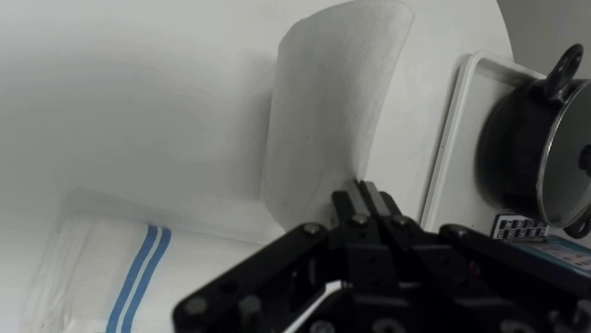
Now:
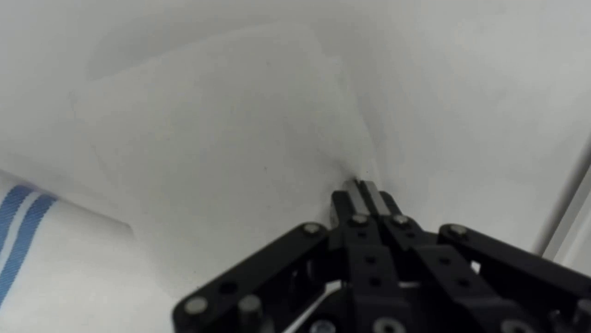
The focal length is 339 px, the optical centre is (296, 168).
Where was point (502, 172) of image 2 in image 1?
[402, 157]
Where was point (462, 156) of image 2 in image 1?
[382, 153]
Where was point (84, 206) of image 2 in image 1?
[181, 230]
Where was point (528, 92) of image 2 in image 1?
[407, 113]
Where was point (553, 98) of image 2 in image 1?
[419, 114]
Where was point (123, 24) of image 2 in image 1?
[198, 117]
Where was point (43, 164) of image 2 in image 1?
[155, 209]
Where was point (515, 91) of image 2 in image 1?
[402, 114]
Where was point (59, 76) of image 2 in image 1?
[163, 154]
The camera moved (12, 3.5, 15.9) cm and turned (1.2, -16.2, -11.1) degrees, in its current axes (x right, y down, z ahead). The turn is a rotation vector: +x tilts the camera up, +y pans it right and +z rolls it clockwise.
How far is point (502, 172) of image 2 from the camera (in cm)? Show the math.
Match in image 1: (402, 157)
Lens distortion: small
With the camera's turn undone = (402, 157) rotated by (-1.2, 16.2, 11.1) degrees = (520, 197)
Disparity in y = 197 - 172 = 25 px
Pixels from centre = 197 - 168 = 29 px
Depth = (focal length × move down - pixels from centre × move ahead) / disparity = (339 × 3.5 - 29 × 15.9) / 25 = (1186.5 - 461.1) / 25 = 725.4 / 25 = 29.0 cm
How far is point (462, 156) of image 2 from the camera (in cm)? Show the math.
Match in image 1: (382, 153)
Lens distortion: small
With the camera's turn undone = (382, 153) rotated by (-1.2, 16.2, 11.1) degrees = (495, 188)
Disparity in x = 495 - 462 = 33 px
Pixels from centre = 495 - 296 = 199 px
Depth = (focal length × move right - pixels from centre × move ahead) / disparity = (339 × 12 - 199 × 15.9) / 33 = (4068 - 3164.1) / 33 = 903.9 / 33 = 27.4 cm
